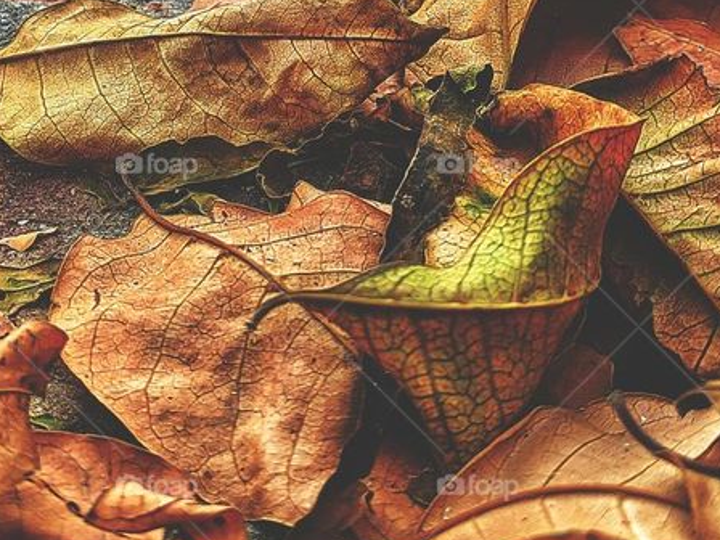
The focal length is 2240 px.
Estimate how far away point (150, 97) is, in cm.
46.9
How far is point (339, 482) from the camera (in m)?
0.400
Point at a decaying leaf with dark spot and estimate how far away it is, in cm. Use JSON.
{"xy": [28, 513], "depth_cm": 38.6}
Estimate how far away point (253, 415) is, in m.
0.404
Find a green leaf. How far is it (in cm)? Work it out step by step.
Pixel: (490, 291)
Edge pixels: (404, 394), (635, 122)
Apparent span = √((635 − 404)² + (394 − 122)²) = 357 px
Actual span ≈ 6.2 cm
Distance = focal length × actual span ÷ apparent span = 2240 × 6.2 ÷ 357 = 38.9 cm
